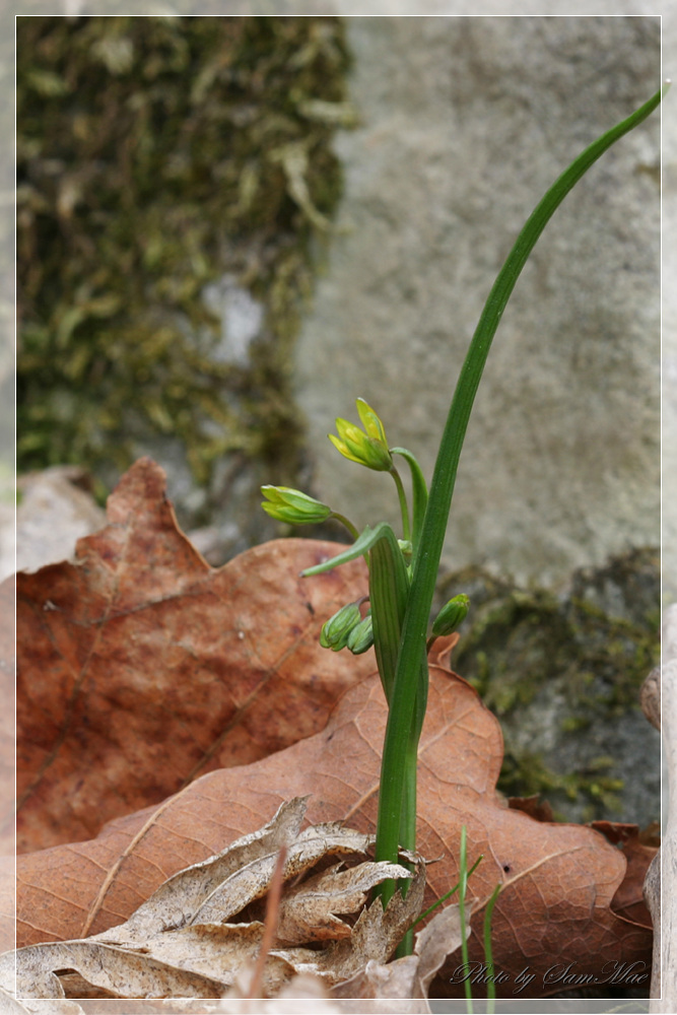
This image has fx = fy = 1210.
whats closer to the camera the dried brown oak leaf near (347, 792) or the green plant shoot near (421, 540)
The green plant shoot is in front.
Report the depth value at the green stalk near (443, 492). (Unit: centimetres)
Its depth is about 17.6 centimetres.
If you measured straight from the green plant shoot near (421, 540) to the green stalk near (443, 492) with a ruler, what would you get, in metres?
It's about 0.008 metres.
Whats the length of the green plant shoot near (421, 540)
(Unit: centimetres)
About 13.2 centimetres, I think.
